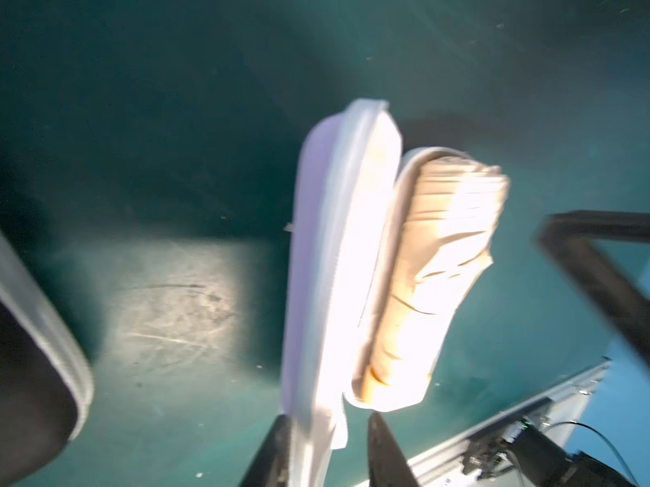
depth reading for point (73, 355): 112 mm
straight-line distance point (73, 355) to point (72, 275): 31 mm
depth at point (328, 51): 134 mm
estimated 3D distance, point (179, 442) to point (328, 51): 226 mm
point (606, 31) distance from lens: 211 mm
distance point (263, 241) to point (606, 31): 294 mm
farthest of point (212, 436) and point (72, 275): point (212, 436)
